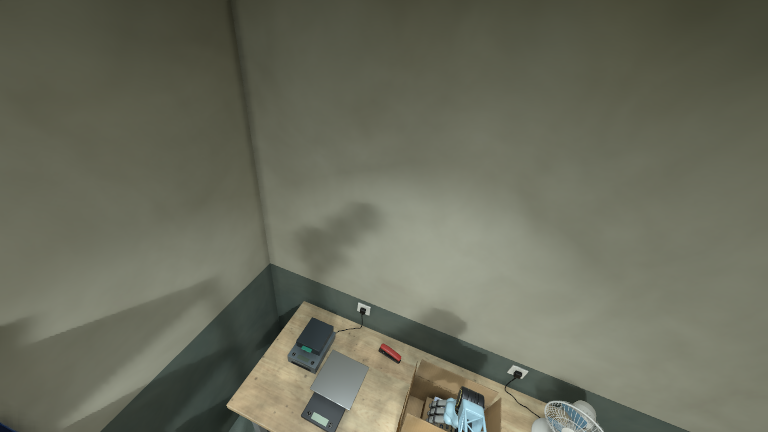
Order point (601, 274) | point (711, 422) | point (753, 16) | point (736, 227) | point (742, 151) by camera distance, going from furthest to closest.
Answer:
1. point (711, 422)
2. point (601, 274)
3. point (736, 227)
4. point (742, 151)
5. point (753, 16)

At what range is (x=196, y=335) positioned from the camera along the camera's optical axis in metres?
1.44

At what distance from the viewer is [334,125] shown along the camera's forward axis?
1.18 meters

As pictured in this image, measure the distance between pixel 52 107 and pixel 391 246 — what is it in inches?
47.37

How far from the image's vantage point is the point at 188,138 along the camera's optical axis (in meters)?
1.07

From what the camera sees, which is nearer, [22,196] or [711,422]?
[22,196]

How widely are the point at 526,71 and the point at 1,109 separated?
1.32m

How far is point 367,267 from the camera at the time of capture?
5.175 feet

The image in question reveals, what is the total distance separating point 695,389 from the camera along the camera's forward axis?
1.25m

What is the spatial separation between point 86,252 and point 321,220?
0.87 meters

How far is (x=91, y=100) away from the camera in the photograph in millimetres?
774

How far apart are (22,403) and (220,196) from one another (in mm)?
856

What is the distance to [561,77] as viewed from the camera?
2.754ft

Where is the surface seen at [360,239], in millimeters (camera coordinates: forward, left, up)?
(1481, 122, -122)

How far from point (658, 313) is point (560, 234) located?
51.5 centimetres

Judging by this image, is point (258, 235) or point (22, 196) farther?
point (258, 235)

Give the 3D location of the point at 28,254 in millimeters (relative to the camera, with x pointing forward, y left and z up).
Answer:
(750, 938, -102)

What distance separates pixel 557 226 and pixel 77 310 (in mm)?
1660

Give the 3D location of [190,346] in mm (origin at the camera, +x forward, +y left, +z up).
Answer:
(1424, 969, -654)

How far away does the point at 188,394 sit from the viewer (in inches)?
59.96

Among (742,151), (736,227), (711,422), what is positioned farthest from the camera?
(711,422)

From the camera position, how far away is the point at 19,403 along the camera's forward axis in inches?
32.79
